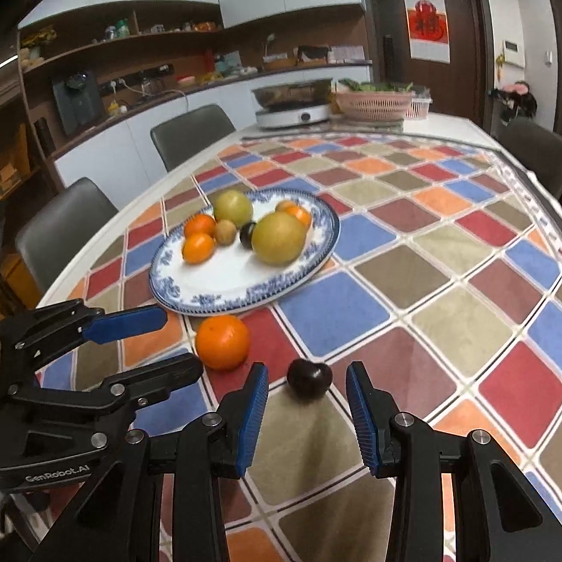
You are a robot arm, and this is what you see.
If the dark plum and the loose orange at [222, 343] are sorted by x with reverse=False, which ends up last, the loose orange at [222, 343] or the dark plum?
Answer:
the dark plum
When the loose orange at [222, 343] and the dark plum are slid together sideways, which edge of the loose orange at [222, 343] makes contact, right or left?
Answer:
right
